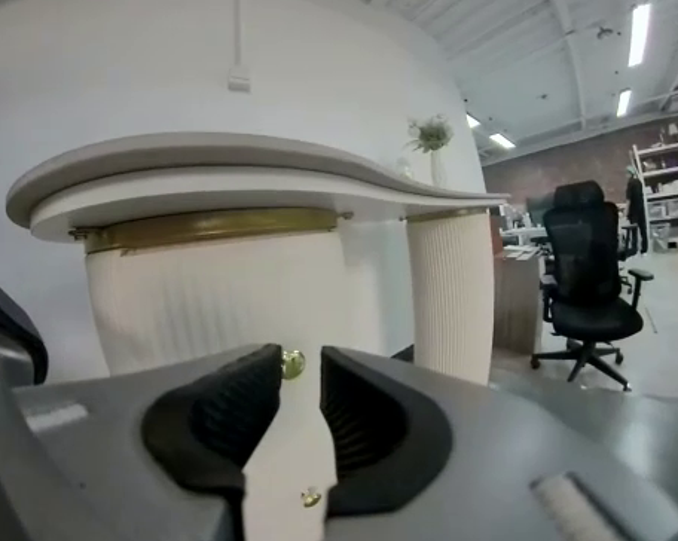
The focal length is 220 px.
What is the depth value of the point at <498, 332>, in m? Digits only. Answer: 1.618
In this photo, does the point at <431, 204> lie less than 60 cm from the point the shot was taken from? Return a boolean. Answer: True
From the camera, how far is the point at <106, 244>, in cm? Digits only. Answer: 13.0
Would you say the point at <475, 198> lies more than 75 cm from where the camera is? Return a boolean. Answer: False
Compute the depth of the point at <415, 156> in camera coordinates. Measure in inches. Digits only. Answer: 45.8
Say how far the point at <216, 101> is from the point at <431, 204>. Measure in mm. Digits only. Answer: 779
